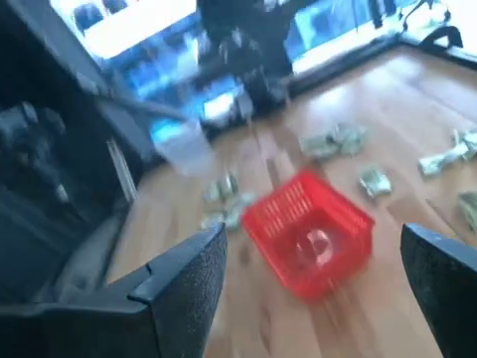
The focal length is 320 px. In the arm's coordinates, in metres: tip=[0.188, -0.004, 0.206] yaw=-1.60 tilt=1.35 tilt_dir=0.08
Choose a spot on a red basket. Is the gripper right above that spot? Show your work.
Red basket: at (307, 228)
Spot straight below the gripper: below the picture
Error right in the picture: about -0.086 m
Error up in the picture: about 0.246 m
Picture right, in the arm's axes = (cos(yaw), sin(yaw)) = (cos(-1.60), sin(-1.60)) = (-0.029, -1.000)
Picture up, in the arm's axes = (-sin(yaw), cos(yaw)) = (1.000, -0.029)
Move = error right * picture right + error up * picture up = -0.086 * (-0.029, -1.000) + 0.246 * (1.000, -0.029) = (0.248, 0.079) m
New position = tip + move = (0.188, -0.004) + (0.248, 0.079) = (0.436, 0.075) m
Distance to move = sqrt(0.248^2 + 0.079^2) = 0.260 m
Lined up (within 0.02 m)? 0.260 >= 0.02, so no
